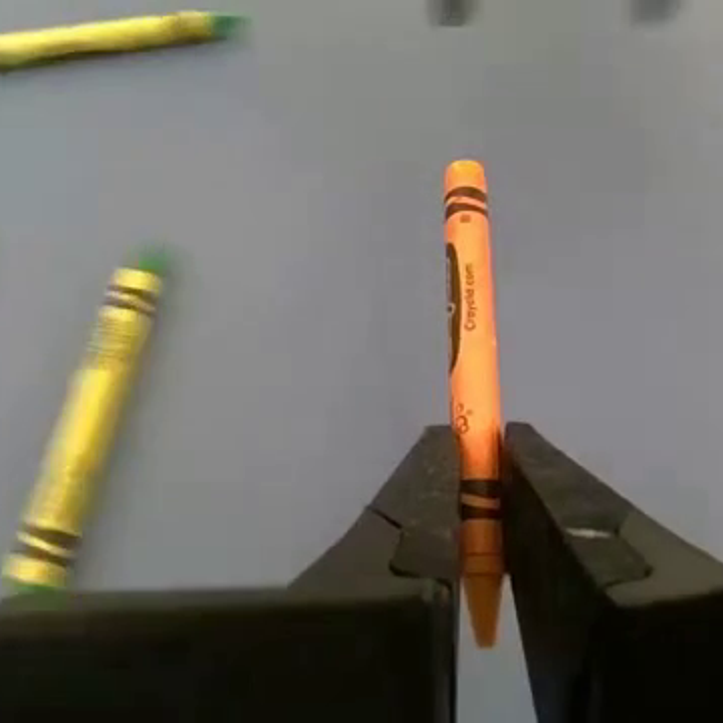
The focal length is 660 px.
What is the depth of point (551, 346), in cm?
18.1
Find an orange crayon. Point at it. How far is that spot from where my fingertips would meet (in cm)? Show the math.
Where the fingertips would meet: pixel (483, 469), depth ≈ 10.9 cm
Orange crayon: pixel (470, 324), depth ≈ 11.4 cm
Ahead = object depth - fingertip depth = 11.4 - 10.9 = 0.5 cm
Right of the fingertips ≈ -0.2 cm
Down from the fingertips ≈ -2.4 cm
Straight-line distance = √(ahead² + right² + down²) = √(0.5² + (-0.2)² + (-2.4)²) = 2.5 cm
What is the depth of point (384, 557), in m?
0.07
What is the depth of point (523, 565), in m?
0.09
